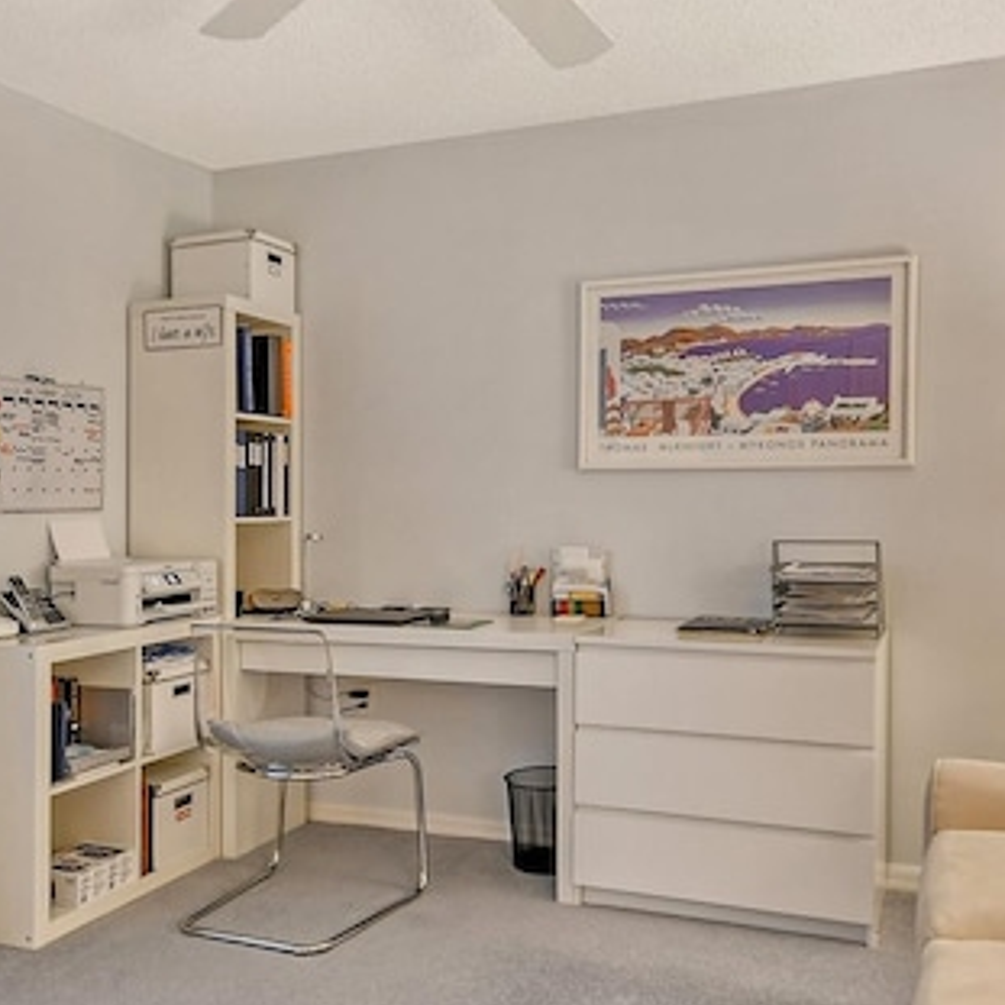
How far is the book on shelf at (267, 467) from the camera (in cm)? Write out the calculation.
Edge pixels: (263, 431), (263, 518)
True size ~ 29.3 cm
Size in pixels = 518 - 431 = 87 px
Focal length ~ 1140 px
Depth = focal length * true size / size in pixels = 1140 * 29.3 / 87 = 383.9 cm
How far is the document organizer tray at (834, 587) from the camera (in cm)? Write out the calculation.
Edge pixels: (770, 587), (883, 587)
True size ~ 31.2 cm
Size in pixels = 883 - 770 = 113 px
Depth = focal length * true size / size in pixels = 1140 * 31.2 / 113 = 314.8 cm
